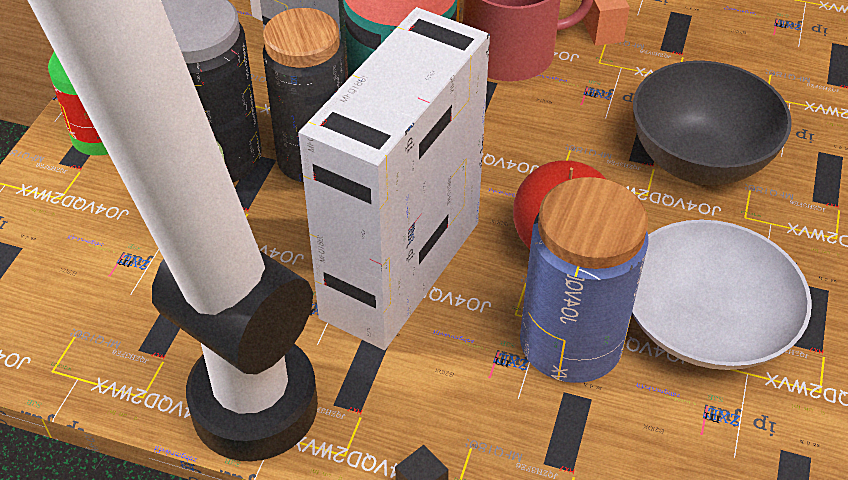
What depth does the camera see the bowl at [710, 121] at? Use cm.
98.1

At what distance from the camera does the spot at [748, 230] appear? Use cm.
86.3

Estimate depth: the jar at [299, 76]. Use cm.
84.6

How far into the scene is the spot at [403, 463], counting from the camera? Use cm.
74.1

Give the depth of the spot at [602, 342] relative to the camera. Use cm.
77.2

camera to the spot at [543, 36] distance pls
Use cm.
100.0

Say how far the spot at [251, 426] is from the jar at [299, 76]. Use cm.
26.7

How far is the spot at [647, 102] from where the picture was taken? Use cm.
96.1

